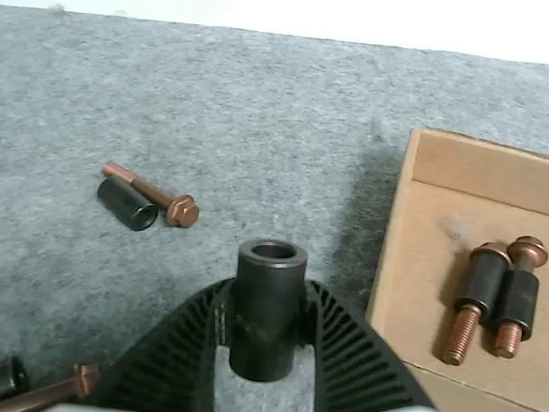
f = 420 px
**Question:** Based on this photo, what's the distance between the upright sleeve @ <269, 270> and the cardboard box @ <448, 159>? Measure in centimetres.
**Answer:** The distance is about 18.9cm.

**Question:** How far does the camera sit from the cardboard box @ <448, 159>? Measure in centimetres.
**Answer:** It's roughly 26.1cm from the lens.

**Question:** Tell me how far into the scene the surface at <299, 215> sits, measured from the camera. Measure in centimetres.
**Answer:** 25.7cm.

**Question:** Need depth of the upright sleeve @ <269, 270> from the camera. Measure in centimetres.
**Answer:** Roughly 11.4cm.

